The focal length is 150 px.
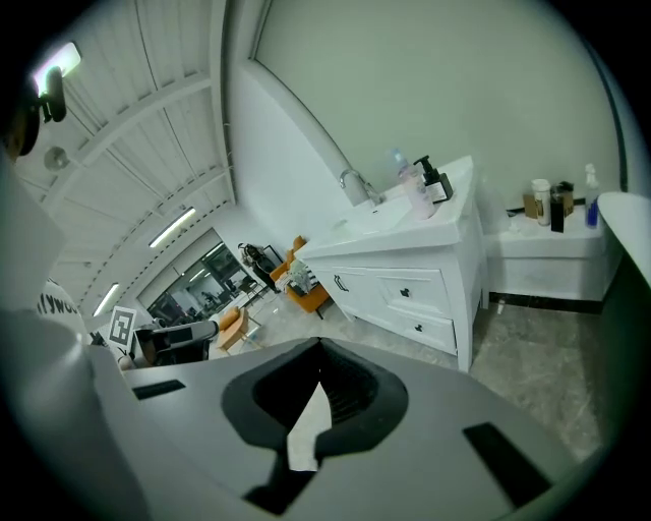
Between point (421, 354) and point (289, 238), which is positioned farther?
point (289, 238)

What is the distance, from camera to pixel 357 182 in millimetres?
1108

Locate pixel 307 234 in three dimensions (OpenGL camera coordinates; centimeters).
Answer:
(-21.9, 37.8, -201.1)

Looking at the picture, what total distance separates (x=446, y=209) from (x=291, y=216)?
6.335 feet

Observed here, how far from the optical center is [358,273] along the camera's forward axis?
2.244ft

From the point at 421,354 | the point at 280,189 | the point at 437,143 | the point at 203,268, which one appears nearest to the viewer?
the point at 437,143

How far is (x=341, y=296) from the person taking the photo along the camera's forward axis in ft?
3.57

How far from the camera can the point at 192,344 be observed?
0.566 feet

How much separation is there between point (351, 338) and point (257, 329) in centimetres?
196.9

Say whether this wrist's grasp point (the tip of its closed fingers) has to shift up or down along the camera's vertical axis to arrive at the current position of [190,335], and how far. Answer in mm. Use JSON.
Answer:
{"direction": "down", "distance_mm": 56}

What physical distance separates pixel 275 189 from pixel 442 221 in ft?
6.69

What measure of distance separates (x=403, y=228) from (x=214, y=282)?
4.97m

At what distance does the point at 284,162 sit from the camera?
132.0cm

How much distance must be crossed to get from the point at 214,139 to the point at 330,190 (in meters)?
2.38

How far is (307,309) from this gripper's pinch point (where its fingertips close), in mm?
1567

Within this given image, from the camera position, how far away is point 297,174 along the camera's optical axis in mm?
1311

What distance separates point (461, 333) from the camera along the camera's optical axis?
1.317ft

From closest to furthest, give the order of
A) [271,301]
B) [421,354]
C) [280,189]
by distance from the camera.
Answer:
1. [421,354]
2. [280,189]
3. [271,301]

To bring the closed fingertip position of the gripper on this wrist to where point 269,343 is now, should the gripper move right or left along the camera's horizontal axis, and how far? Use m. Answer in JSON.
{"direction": "left", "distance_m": 0.734}

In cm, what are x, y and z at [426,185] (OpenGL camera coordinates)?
(30.1, 22.7, -37.4)

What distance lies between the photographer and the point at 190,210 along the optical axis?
95.40 inches

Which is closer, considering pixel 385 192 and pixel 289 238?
pixel 385 192

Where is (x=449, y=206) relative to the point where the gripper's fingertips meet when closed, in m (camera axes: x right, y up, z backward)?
(0.310, 0.191, -0.193)

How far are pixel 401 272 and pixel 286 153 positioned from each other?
1.40 meters

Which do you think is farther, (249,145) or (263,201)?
(263,201)

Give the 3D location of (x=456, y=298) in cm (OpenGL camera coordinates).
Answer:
(37.3, -10.1, -35.0)

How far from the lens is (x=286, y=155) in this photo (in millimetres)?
1223
